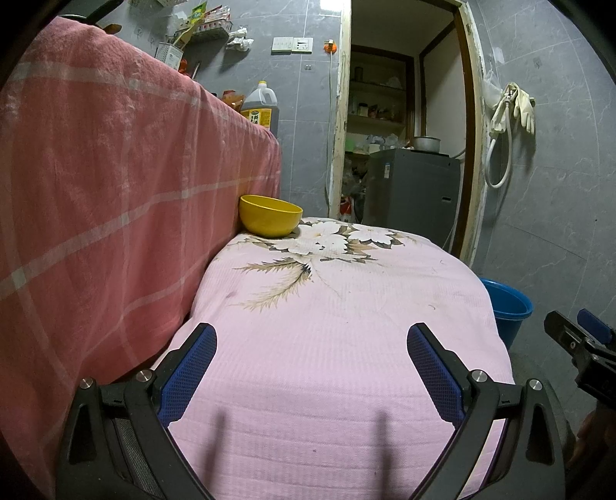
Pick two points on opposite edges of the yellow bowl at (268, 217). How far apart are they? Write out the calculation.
Physical size ≈ 12.2 cm
Opposite edges: (239, 211), (297, 224)
Apparent size = √((297 - 239)² + (224 - 211)²) = 59 px
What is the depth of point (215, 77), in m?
0.735
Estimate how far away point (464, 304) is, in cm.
27.7
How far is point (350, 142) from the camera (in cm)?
188.5
